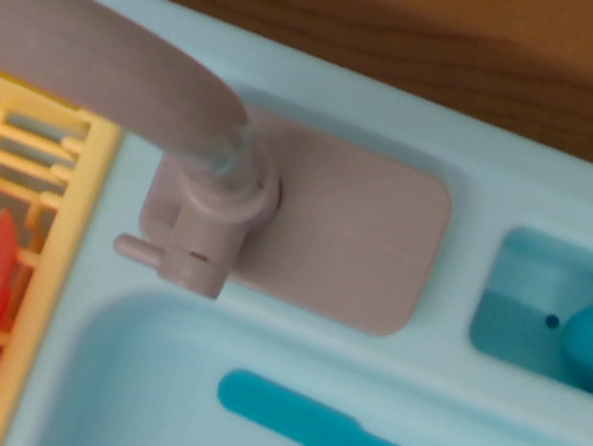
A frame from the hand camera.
The distance between the lens and the point at x=504, y=427 is 37.8 centimetres.
The distance between the lens and the point at x=328, y=96 is 35.8 centimetres.
The distance between the lens and the point at x=387, y=402 is 40.8 centimetres.
The distance between the lens and the point at x=259, y=358 is 41.0 centimetres.
The distance between the lens and the point at x=274, y=169 is 30.7 centimetres.
The distance between the lens and the point at x=528, y=259 is 39.3 centimetres.
In camera coordinates, the point at x=167, y=144 has a depth of 21.4 centimetres.
